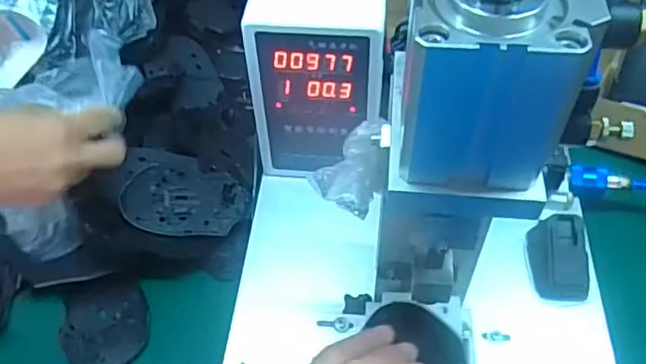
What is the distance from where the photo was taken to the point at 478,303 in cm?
55.6

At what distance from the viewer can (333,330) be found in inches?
18.18

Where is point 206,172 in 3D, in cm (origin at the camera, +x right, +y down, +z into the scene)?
(-11.4, -0.9, 57.1)

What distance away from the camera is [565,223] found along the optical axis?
487 mm

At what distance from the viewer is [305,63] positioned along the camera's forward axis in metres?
0.467

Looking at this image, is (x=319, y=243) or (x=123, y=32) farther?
(x=123, y=32)

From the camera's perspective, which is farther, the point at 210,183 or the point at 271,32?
the point at 210,183

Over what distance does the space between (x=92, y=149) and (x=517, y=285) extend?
0.398m

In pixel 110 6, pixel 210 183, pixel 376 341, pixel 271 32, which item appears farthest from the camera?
pixel 110 6

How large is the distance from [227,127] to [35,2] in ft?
0.728

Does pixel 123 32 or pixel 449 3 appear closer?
pixel 449 3

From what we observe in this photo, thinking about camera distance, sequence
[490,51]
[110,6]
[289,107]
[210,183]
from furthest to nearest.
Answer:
1. [110,6]
2. [210,183]
3. [289,107]
4. [490,51]

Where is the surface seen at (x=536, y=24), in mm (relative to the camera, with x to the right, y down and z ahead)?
(80, -59, 218)

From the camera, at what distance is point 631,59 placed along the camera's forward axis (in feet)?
2.058

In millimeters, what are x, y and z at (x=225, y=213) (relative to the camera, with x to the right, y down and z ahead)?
(-91, 30, 547)

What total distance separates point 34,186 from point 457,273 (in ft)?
1.017

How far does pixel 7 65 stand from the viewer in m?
0.566

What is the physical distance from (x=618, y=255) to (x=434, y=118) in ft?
1.276

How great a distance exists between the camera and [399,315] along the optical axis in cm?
42.9

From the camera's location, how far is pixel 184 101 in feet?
2.110

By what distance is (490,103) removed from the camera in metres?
0.222

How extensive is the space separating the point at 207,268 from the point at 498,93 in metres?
0.373

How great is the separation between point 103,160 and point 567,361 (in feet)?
1.302
